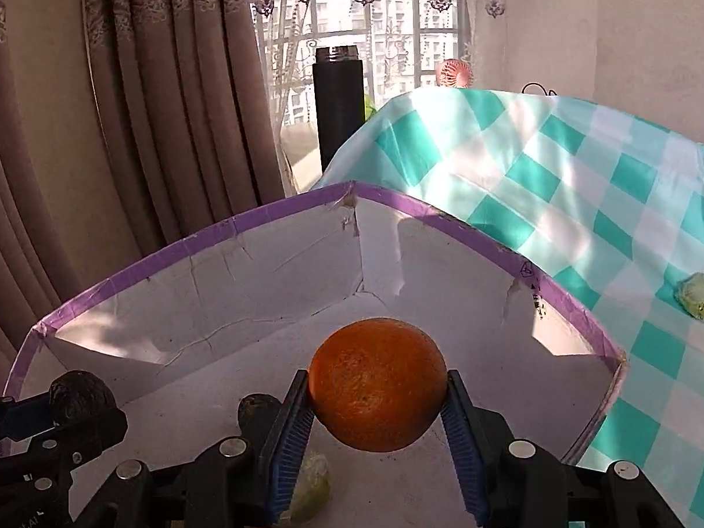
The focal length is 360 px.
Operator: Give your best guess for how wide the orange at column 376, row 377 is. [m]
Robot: 0.042
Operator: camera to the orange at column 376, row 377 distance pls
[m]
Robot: 0.100
